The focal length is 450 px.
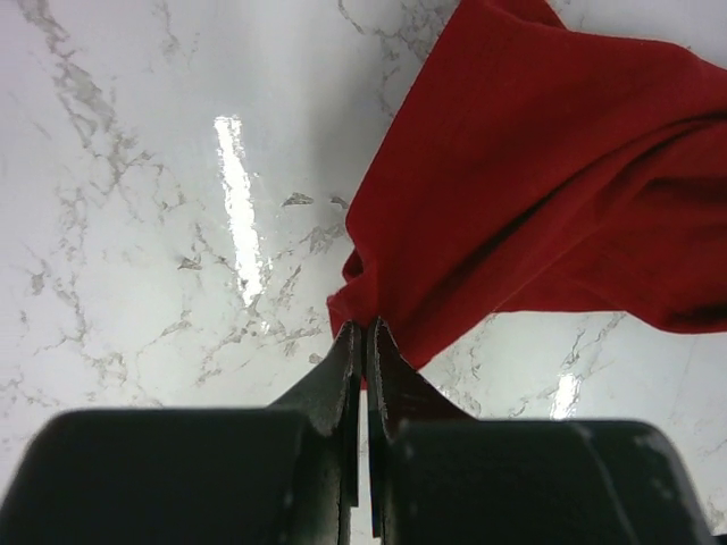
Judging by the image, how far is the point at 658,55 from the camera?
0.184m

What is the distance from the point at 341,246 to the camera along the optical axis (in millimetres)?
224

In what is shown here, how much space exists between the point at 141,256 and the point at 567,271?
0.707 feet

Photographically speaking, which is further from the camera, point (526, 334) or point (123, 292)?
point (526, 334)

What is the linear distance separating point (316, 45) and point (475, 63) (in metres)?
0.067

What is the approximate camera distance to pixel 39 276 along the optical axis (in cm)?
21.2

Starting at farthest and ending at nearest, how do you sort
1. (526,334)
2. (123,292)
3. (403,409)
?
(526,334) → (123,292) → (403,409)

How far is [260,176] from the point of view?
8.09 inches

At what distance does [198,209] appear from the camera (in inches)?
8.20

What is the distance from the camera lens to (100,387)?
0.240 m

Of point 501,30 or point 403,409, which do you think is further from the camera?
point 501,30

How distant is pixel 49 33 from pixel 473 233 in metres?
0.189

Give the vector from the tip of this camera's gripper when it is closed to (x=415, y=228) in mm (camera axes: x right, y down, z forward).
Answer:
(21, -38, 39)

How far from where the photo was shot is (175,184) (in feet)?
0.664

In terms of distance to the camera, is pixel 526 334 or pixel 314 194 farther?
pixel 526 334

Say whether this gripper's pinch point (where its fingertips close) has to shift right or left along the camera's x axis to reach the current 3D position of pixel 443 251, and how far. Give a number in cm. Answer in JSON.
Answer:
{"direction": "right", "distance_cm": 3.3}

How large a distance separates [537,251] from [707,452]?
25.5cm

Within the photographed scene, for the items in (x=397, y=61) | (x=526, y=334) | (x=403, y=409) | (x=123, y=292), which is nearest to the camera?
(x=403, y=409)

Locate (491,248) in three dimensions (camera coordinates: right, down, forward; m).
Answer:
(0.054, -0.012, 0.199)

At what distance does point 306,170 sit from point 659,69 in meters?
0.158

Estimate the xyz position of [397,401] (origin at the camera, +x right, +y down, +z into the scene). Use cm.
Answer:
(0.5, 2.3, 8.0)

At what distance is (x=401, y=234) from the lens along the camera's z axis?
0.612 feet

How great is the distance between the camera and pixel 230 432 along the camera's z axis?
3.3cm

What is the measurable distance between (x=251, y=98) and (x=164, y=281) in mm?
99

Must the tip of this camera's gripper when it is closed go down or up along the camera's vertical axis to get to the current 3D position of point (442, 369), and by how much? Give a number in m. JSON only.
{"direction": "down", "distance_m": 0.038}

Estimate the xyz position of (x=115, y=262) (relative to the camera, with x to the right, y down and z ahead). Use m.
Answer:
(-0.123, -0.006, 0.214)

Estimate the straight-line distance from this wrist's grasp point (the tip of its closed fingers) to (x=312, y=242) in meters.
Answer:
0.085
